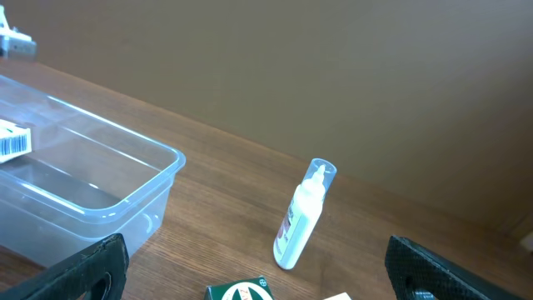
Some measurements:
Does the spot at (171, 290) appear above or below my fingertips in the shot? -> Below
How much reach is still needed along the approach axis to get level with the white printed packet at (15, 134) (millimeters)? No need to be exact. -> 229 millimeters
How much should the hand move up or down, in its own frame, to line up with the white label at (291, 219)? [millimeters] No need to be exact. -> Down: 134 millimeters
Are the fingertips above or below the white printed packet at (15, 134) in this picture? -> Below
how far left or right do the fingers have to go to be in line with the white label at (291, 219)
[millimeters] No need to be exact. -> Right: 31 millimeters
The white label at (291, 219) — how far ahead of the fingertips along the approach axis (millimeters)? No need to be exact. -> 180 millimeters
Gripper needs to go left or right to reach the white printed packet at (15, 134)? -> Left
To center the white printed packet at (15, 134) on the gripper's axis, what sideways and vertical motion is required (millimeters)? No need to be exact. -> Left: 303 millimeters, down: 48 millimeters
